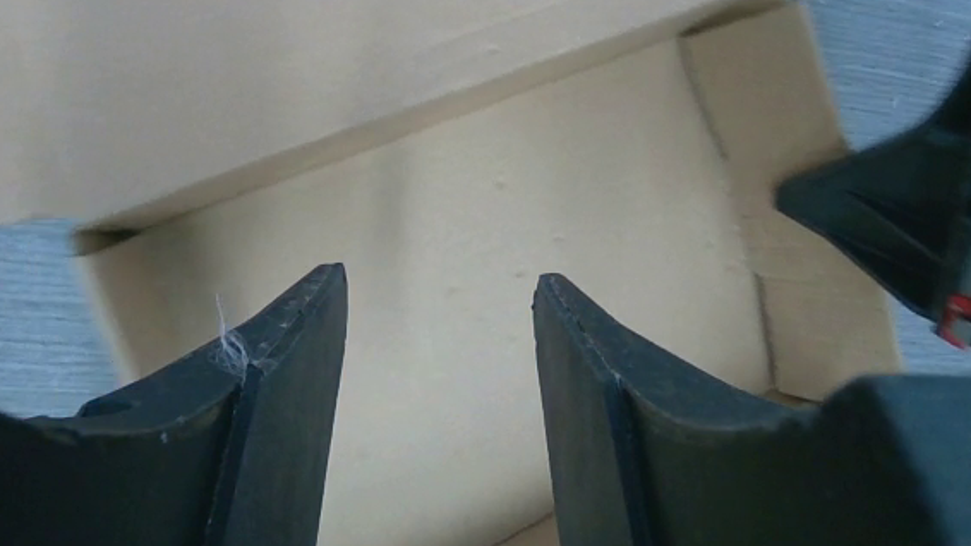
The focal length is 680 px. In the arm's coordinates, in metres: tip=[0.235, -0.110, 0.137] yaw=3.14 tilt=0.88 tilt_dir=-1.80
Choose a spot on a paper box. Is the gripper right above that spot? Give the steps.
Paper box: at (460, 43)
Going straight down, the gripper lands at: (353, 231)
Error right in the image ≈ 0.044 m
Error up in the image ≈ 0.078 m
Image right, in the arm's axes = (cos(yaw), sin(yaw)) = (cos(3.14), sin(3.14)) = (-1.000, 0.002)
Image up, in the arm's axes = (-sin(yaw), cos(yaw)) = (-0.002, -1.000)
Move = error right × image right + error up × image up = 0.044 × (-1.000, 0.002) + 0.078 × (-0.002, -1.000) = (-0.044, -0.078) m
Target = tip + move = (0.235, -0.110) + (-0.044, -0.078) = (0.191, -0.188) m
Distance to move = √((-0.044)² + (-0.078)²) = 0.090 m
Lined up (within 0.02 m)? 0.090 ≥ 0.02, so no
